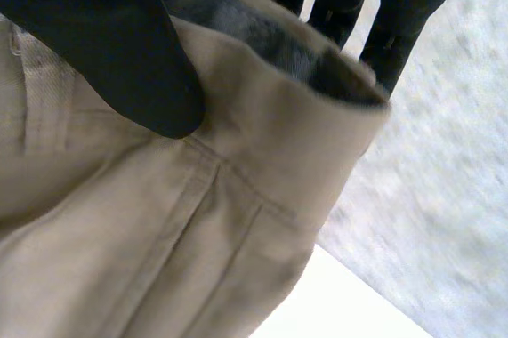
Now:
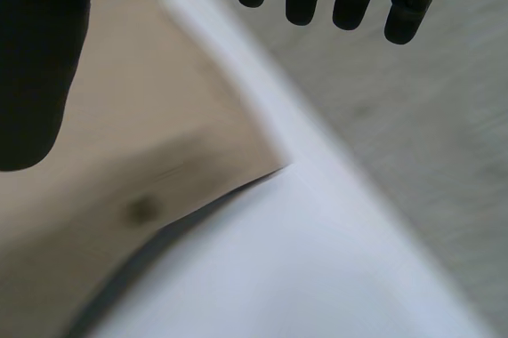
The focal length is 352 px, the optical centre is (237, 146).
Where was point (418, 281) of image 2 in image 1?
out of view
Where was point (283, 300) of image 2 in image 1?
out of view
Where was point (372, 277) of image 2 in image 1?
out of view
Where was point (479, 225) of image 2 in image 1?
[482, 310]
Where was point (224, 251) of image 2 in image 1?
out of view
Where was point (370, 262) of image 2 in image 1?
out of view
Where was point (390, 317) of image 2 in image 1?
out of view
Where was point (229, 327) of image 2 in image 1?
out of view
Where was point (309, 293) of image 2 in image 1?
out of view
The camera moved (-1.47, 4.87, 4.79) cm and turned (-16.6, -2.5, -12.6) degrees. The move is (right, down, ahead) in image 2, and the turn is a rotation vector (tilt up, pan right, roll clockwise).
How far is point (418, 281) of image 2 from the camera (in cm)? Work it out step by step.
Same point in image 1: out of view, so can't triangulate
Estimated depth ~ 48.7 cm
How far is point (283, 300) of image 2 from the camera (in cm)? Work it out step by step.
Same point in image 1: out of view, so can't triangulate
Estimated depth ~ 31.1 cm
